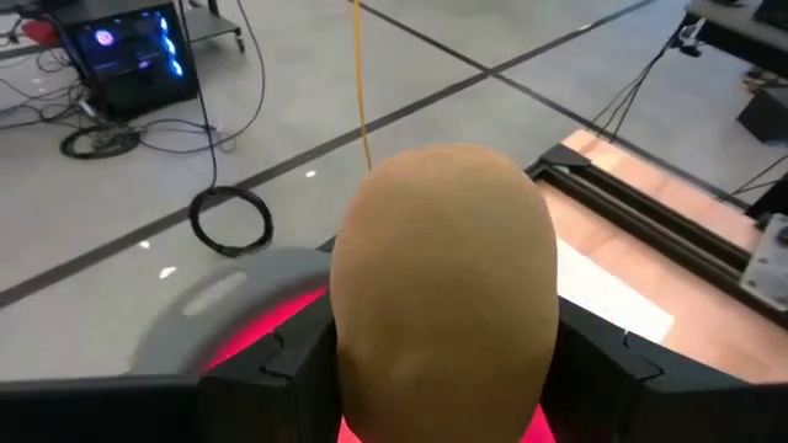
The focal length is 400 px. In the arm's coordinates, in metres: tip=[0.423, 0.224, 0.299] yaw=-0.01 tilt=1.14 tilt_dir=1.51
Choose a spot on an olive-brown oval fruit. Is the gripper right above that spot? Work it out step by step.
Olive-brown oval fruit: at (446, 289)
Where the gripper would land: (434, 295)
Error right in the picture ≈ -0.005 m (as if seen from straight overhead; perspective puts the point's pixel right of the landing spot)
Error up in the picture ≈ -0.022 m
Picture right, in the arm's axes = (cos(yaw), sin(yaw)) = (cos(-0.01), sin(-0.01)) = (1.000, -0.010)
Picture up, in the arm's axes = (-sin(yaw), cos(yaw)) = (0.010, 1.000)
Move = error right * picture right + error up * picture up = -0.005 * (1.000, -0.010) + (-0.022) * (0.010, 1.000) = (-0.005, -0.022) m
Goal = tip + move = (0.423, 0.224) + (-0.005, -0.022) = (0.418, 0.202) m
Distance to move = sqrt((-0.005)^2 + (-0.022)^2) = 0.023 m
Lined up (within 0.02 m)? 0.023 >= 0.02, so no
